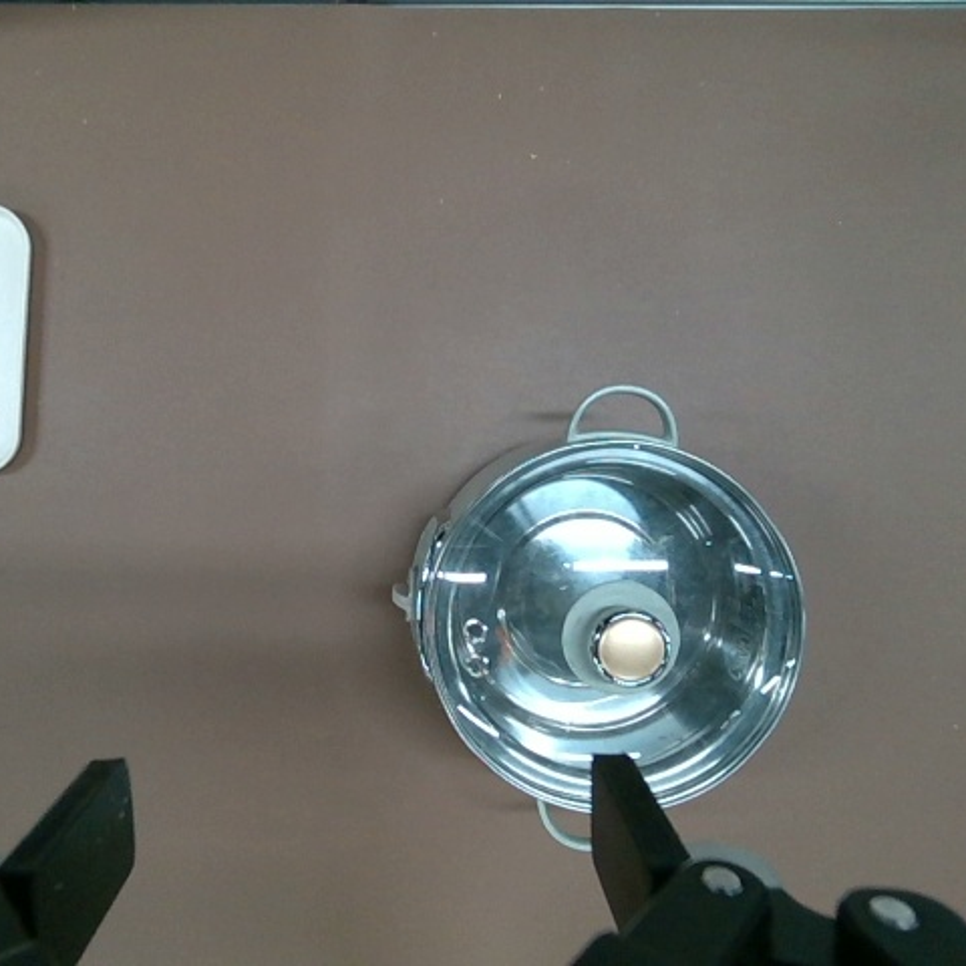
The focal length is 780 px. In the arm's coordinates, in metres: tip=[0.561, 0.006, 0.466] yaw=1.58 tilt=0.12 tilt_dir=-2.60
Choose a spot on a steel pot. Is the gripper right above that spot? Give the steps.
Steel pot: pixel (598, 598)
Going straight down, the gripper lands at: (425, 567)
Gap right in the picture ~ 0.105 m
Gap up in the picture ~ -0.013 m
Picture right, in the arm's axes = (cos(yaw), sin(yaw)) = (cos(1.58), sin(1.58)) = (-0.009, 1.000)
Picture up, in the arm's axes = (-sin(yaw), cos(yaw)) = (-1.000, -0.009)
Move = gap right * picture right + gap up * picture up = 0.105 * (-0.009, 1.000) + (-0.013) * (-1.000, -0.009) = (0.012, 0.105) m
Target = tip + move = (0.561, 0.006) + (0.012, 0.105) = (0.573, 0.111) m
Distance to move = sqrt(0.012**2 + 0.105**2) = 0.106 m
Lined up (within 0.02 m)? 0.106 >= 0.02, so no
